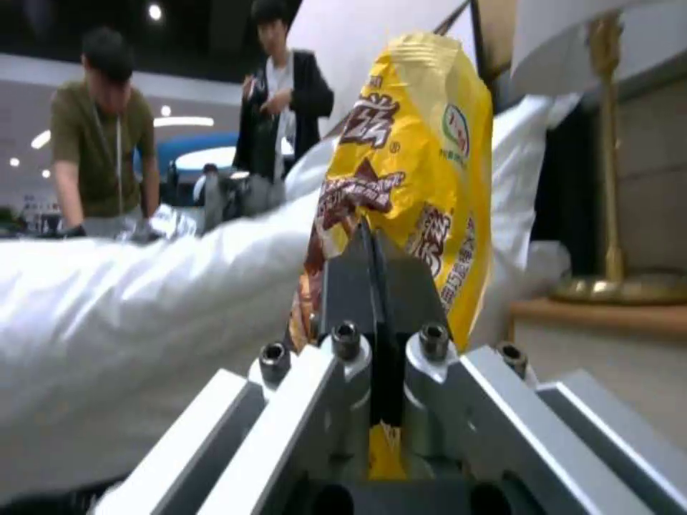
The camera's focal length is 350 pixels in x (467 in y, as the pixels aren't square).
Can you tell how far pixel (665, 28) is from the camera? 24.6 in
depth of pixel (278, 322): 19.6 in
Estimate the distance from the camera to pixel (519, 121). 32.3 in
